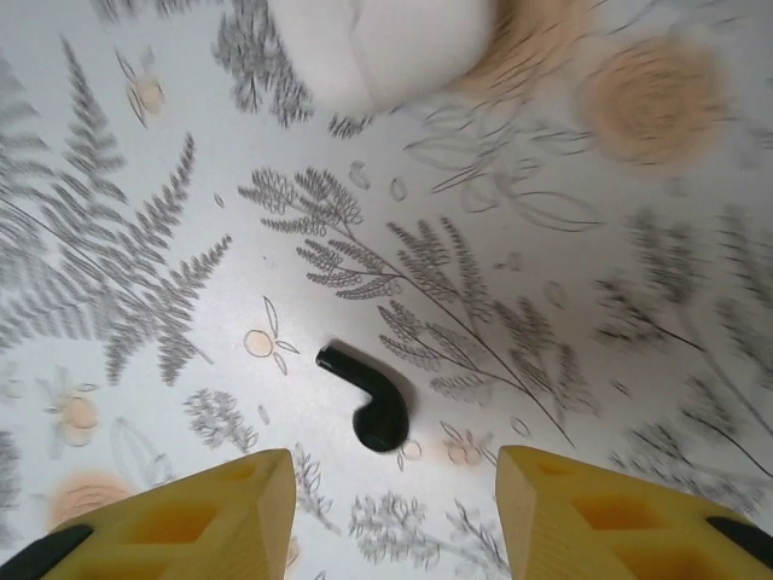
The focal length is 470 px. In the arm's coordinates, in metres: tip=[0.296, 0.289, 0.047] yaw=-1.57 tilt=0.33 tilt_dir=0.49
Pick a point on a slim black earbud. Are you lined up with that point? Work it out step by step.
Slim black earbud: pixel (379, 422)
Spot straight below the gripper: (415, 399)
Error right in the image ≈ -0.010 m
Error up in the image ≈ -0.006 m
Image right, in the arm's axes = (cos(yaw), sin(yaw)) = (cos(-1.57), sin(-1.57)) = (0.001, -1.000)
Image up, in the arm's axes = (-sin(yaw), cos(yaw)) = (1.000, 0.001)
Move = error right * image right + error up * image up = -0.010 * (0.001, -1.000) + (-0.006) * (1.000, 0.001) = (-0.006, 0.010) m
New position = tip + move = (0.296, 0.289) + (-0.006, 0.010) = (0.290, 0.299) m
Length of the move = sqrt((-0.006)^2 + 0.010^2) = 0.012 m
Lined up (within 0.02 m)? 0.012 < 0.02, so yes
